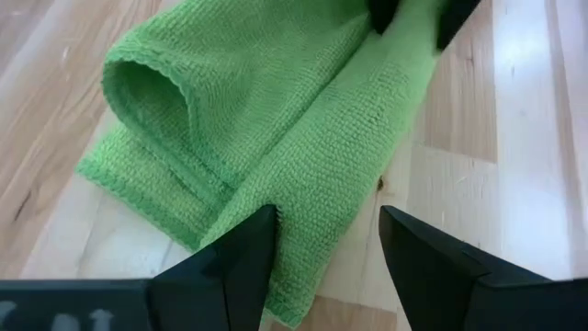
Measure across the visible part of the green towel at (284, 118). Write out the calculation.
True span: about 10.3 cm
Endpoints: (128, 33), (381, 172)
Span in pixels = sqrt((381 - 128)^2 + (172 - 33)^2) = 289 px
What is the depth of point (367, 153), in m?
0.11
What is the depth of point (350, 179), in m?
0.11
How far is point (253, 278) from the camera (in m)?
0.08
